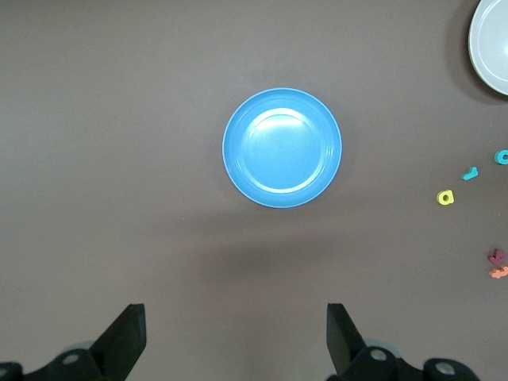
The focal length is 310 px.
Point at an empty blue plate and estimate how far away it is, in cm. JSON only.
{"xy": [282, 148], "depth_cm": 52.9}
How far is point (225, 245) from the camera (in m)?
0.562
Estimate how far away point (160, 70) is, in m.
0.515
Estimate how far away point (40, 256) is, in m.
0.571
